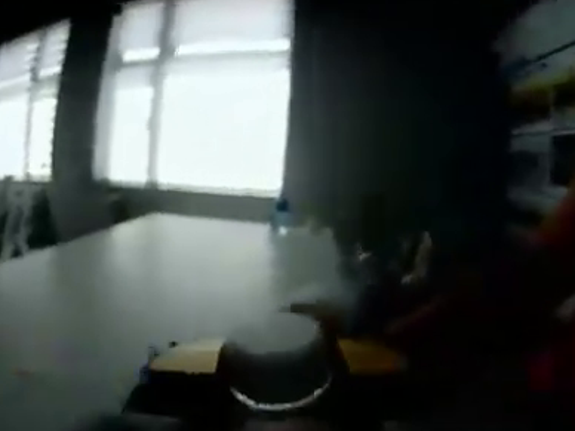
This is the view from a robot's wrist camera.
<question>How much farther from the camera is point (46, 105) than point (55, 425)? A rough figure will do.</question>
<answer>Around 2.2 metres.</answer>
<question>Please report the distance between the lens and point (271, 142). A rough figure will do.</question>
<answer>Around 2.3 metres.</answer>
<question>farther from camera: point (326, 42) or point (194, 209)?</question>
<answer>Point (194, 209).</answer>
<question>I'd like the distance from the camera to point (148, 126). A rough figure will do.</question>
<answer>Around 2.4 metres.</answer>
